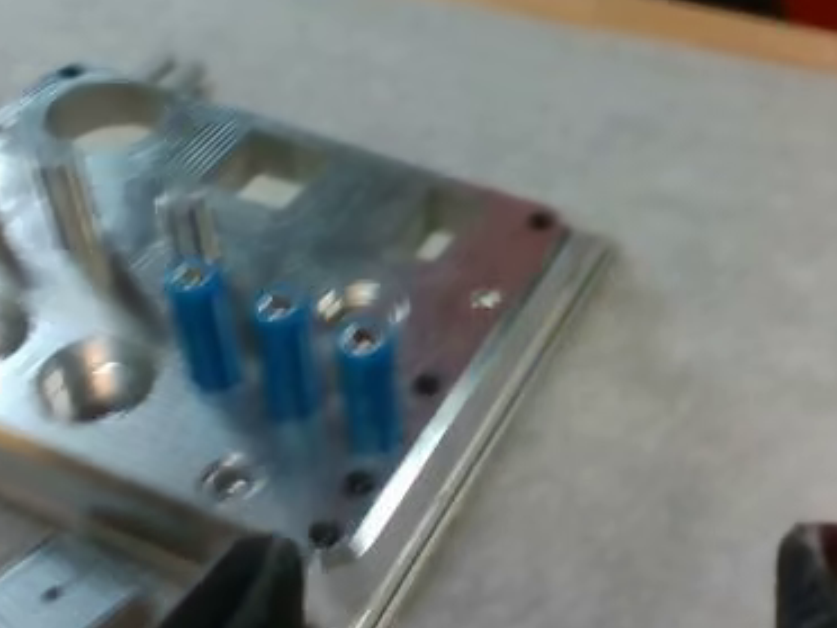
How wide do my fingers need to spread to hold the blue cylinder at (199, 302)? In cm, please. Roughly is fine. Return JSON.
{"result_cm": 2}

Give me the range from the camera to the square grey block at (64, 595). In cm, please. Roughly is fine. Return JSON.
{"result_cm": 43}

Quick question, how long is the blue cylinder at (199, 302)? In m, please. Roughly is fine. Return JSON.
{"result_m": 0.05}

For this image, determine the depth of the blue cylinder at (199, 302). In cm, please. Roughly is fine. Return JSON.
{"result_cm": 43}

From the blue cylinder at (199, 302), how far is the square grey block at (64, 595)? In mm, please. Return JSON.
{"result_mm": 101}

